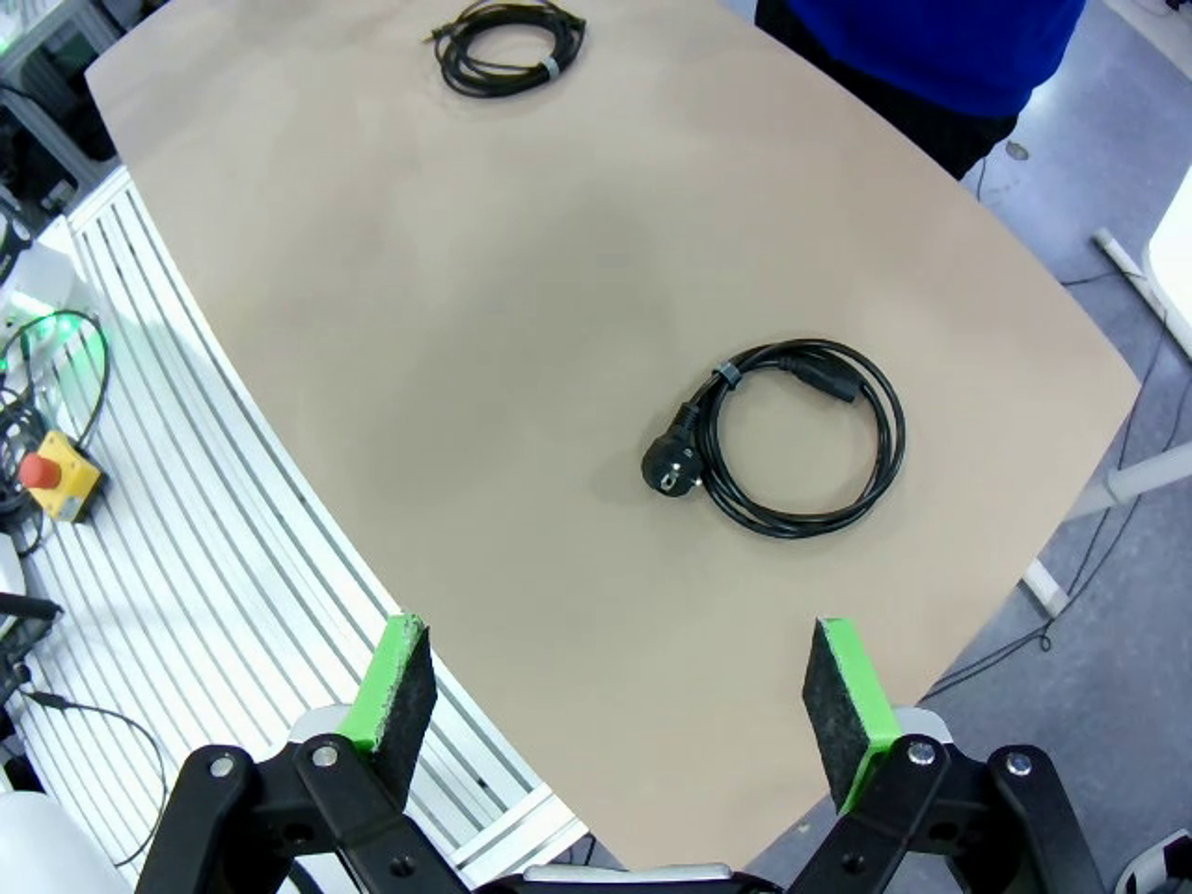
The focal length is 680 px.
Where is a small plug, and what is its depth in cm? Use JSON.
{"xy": [673, 464], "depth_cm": 43.5}
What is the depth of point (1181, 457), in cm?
71.7
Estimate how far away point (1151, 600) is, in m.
1.255
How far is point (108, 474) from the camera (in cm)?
63.9
